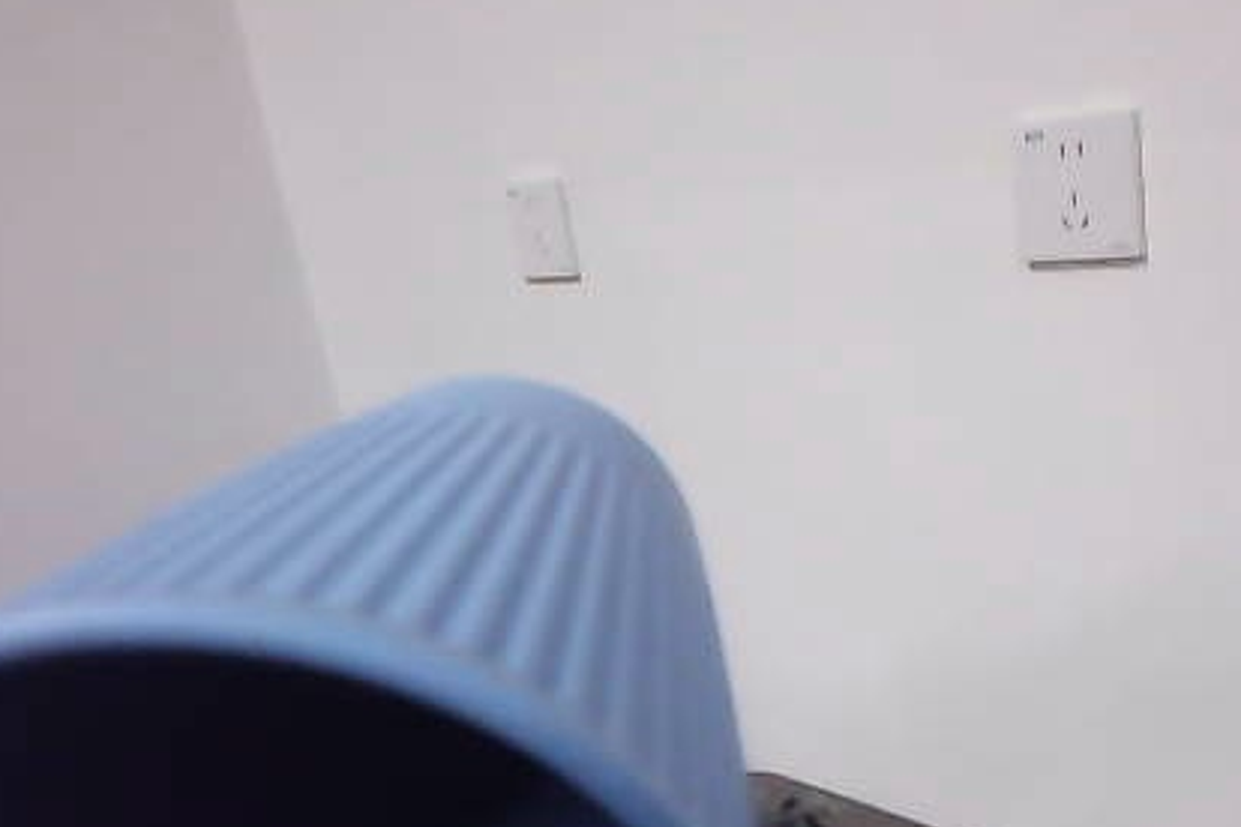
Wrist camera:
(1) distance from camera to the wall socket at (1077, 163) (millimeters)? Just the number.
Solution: 782
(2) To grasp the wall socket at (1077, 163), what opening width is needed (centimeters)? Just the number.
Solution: 7.3
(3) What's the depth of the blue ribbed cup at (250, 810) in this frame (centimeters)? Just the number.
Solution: 16.3
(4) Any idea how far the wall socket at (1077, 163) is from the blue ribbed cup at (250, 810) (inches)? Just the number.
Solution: 28.2
